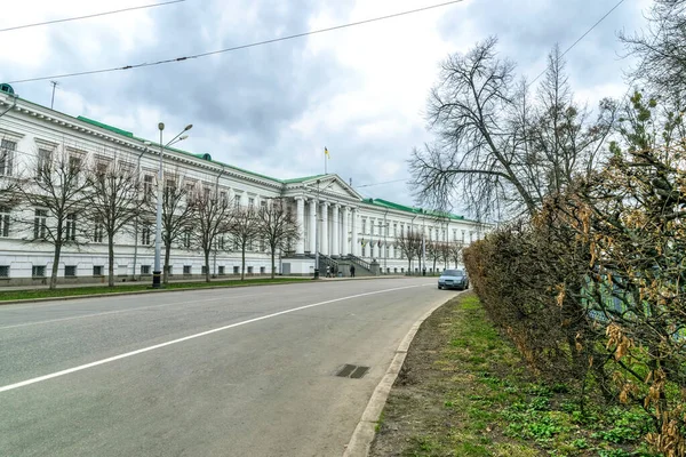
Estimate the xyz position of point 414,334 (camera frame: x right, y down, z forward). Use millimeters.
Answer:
(1724, 2552, 10172)

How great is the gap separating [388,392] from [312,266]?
53.9 meters

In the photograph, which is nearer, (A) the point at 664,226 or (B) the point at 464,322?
(A) the point at 664,226

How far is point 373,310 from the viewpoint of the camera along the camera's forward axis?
51.5ft

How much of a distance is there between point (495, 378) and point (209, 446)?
3966 mm

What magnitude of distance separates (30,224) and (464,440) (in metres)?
31.3

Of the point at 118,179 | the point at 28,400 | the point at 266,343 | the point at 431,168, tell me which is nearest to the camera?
the point at 28,400

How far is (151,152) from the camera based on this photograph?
38812 mm

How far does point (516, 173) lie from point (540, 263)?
56.6 ft

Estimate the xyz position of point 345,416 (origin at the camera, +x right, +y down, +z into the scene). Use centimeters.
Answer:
(3, 216, 485)

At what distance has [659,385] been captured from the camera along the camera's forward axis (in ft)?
7.66

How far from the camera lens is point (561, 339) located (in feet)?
14.8

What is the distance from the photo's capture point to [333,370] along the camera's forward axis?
271 inches

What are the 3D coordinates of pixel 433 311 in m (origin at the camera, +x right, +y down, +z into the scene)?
(3.32, 3.03, 15.39)

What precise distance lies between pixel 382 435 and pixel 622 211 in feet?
9.39

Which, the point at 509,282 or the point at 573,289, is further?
the point at 509,282

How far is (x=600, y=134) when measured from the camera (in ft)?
55.9

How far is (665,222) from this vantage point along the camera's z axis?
2.63 m

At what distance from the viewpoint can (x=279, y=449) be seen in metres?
3.89

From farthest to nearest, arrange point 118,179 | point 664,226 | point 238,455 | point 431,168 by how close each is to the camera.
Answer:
point 118,179
point 431,168
point 238,455
point 664,226

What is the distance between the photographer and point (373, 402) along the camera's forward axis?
5.00 m

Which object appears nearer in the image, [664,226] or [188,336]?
[664,226]

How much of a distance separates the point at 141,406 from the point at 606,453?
185 inches
